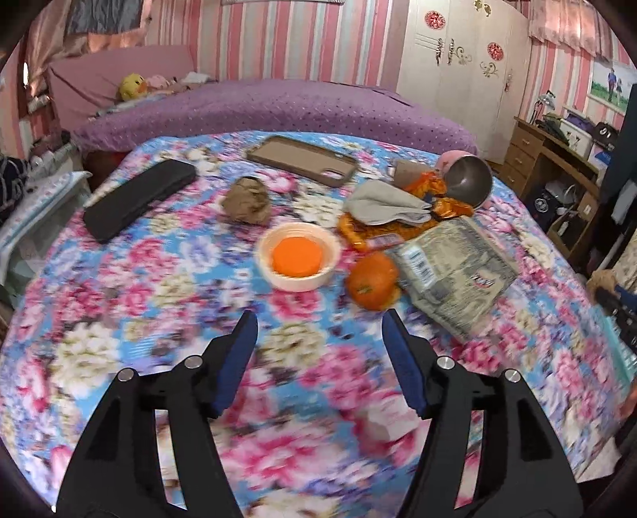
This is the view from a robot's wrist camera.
distance from camera to point <366, 189> (millimeters)?
Answer:
245
Does the cardboard tube near <410, 171> or the flowered bedspread near <120, 299> sit farther from the camera?
Answer:
cardboard tube
please estimate depth for the grey snack packet near <454, 271>
(in millimeters)
Answer:
185
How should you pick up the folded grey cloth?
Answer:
Pinch a raised fold of it and lift slowly, so the things beside it aren't dragged along.
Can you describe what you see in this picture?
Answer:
A bedroom with striped pink walls and a purple-covered bed, with assorted small items spread on a flowery cloth in front of my black gripper fingers.
Can you tell how far the orange lid near <299, 255> is from the camera (millimeters)?
Answer:
181
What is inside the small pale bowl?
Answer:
A smooth, round orange thing is in the bowl.
